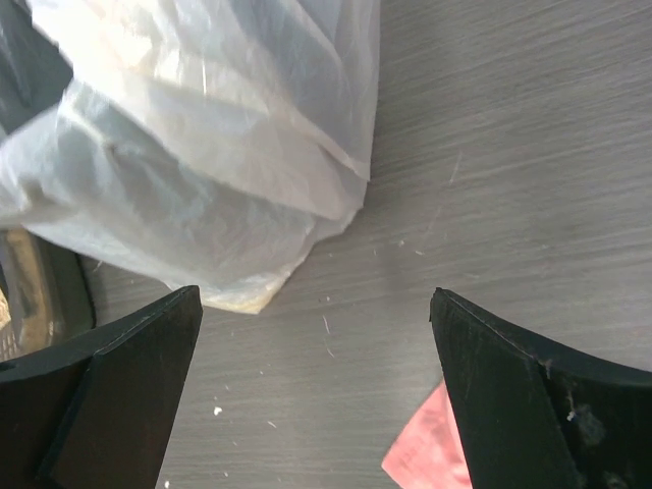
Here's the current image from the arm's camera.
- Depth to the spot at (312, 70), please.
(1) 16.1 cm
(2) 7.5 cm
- 1
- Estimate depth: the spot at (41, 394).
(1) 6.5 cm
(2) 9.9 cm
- 1
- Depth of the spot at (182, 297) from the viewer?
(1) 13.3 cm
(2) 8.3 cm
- 1
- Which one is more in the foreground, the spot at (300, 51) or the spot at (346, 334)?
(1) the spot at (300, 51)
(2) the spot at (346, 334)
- 1
